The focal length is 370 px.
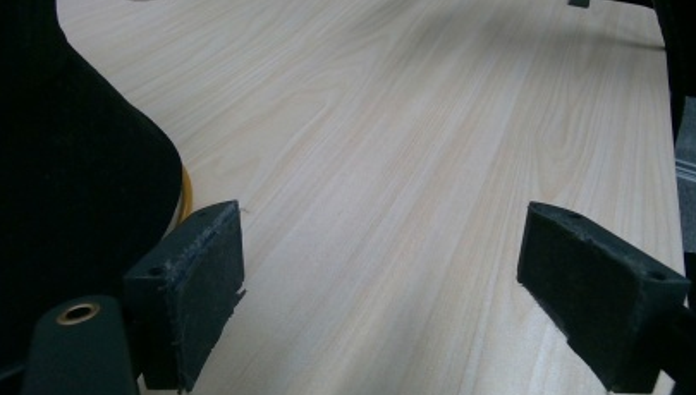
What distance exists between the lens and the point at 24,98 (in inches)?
4.56

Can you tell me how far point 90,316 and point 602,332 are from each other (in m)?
0.091

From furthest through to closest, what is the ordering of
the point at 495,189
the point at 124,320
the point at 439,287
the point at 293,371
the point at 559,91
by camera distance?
the point at 559,91, the point at 495,189, the point at 439,287, the point at 293,371, the point at 124,320

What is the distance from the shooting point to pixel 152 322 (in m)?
0.066

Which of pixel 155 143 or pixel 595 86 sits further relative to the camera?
pixel 595 86

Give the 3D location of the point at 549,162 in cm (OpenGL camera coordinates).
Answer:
(13.2, 2.3, -24.3)

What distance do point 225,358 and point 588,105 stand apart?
1.001ft

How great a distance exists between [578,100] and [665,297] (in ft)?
0.918

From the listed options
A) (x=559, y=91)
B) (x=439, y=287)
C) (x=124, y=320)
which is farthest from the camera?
(x=559, y=91)

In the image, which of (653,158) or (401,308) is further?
(653,158)

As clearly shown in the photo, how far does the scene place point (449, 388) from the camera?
151 mm

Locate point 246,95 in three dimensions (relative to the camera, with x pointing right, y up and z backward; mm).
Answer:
(-78, 79, -288)

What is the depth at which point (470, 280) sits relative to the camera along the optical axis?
185mm

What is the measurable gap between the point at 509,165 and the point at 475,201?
43 mm

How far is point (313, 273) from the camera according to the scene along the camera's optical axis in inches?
7.34

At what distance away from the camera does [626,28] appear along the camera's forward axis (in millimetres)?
380

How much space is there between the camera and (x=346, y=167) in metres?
0.237

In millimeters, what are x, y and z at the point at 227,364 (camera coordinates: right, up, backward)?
(-51, -71, -157)

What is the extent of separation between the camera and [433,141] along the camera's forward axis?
0.255m

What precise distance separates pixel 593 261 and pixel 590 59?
1.132 ft

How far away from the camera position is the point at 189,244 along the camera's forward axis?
7.5 centimetres

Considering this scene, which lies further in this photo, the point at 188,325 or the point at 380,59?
the point at 380,59

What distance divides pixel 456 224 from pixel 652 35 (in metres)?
0.341
